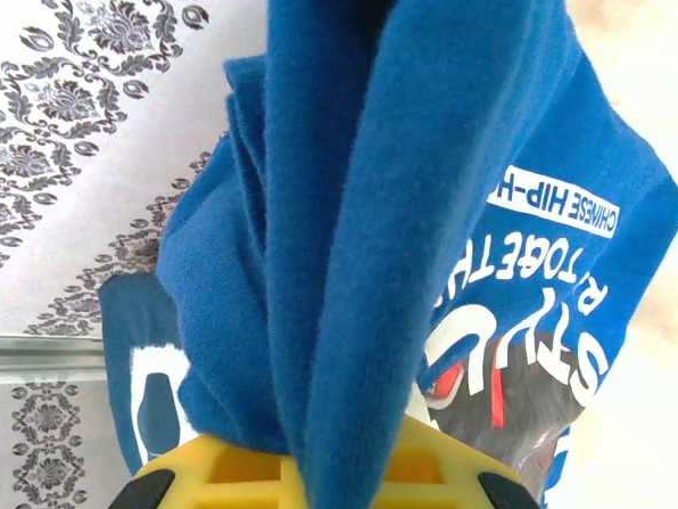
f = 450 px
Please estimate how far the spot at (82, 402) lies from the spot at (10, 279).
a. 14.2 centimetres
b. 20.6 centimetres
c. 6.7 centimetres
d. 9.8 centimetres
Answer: b.
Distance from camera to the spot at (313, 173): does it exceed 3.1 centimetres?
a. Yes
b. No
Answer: a.
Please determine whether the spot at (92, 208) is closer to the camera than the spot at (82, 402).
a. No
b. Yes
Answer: b.
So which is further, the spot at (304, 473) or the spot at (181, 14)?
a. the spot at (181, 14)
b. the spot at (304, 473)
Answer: a.
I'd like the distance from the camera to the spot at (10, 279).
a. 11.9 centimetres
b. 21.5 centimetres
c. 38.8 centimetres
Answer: c.
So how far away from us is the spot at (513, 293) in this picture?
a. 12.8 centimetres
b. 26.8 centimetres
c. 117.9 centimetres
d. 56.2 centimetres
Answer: a.
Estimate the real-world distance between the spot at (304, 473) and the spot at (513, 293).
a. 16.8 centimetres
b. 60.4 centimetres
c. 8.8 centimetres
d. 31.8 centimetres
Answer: c.
